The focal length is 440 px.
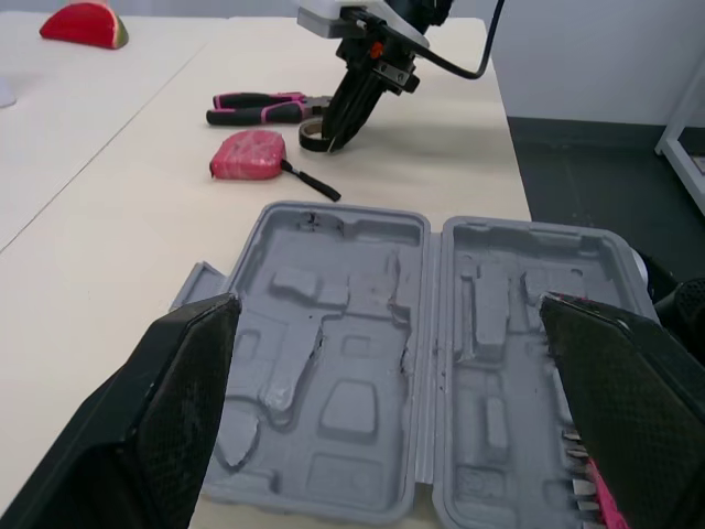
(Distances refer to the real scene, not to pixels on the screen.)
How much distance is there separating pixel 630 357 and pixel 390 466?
5.89 inches

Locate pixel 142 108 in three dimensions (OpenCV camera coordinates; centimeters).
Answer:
(-23.2, -17.2, 46.9)

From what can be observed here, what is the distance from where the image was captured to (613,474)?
0.074m

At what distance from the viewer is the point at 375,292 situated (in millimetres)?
269

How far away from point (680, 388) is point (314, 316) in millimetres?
206

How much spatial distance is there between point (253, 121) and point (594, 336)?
41.2cm

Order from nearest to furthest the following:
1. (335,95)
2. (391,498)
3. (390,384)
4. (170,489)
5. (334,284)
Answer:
1. (170,489)
2. (391,498)
3. (390,384)
4. (334,284)
5. (335,95)

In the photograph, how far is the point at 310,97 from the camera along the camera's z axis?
447 millimetres

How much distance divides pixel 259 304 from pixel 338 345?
2.18 inches

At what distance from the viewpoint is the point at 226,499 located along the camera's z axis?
186mm

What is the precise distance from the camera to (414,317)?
24.8cm

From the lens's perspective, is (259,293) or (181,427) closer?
(181,427)

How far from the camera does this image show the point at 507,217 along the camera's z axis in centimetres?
32.0

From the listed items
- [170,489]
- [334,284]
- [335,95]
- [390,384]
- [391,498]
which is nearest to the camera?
[170,489]

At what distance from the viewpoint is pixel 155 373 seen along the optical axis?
0.063 meters

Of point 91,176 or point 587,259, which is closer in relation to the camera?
point 587,259

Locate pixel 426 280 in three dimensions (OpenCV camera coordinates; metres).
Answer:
(0.043, 0.009, 0.263)

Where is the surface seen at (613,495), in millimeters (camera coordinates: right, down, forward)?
(44, 39, 74)

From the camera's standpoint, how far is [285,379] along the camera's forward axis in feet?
0.736

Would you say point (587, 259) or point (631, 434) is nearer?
point (631, 434)

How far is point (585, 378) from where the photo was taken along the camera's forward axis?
0.082 m

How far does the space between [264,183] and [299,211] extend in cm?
6.6

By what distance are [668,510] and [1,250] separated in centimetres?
40.2
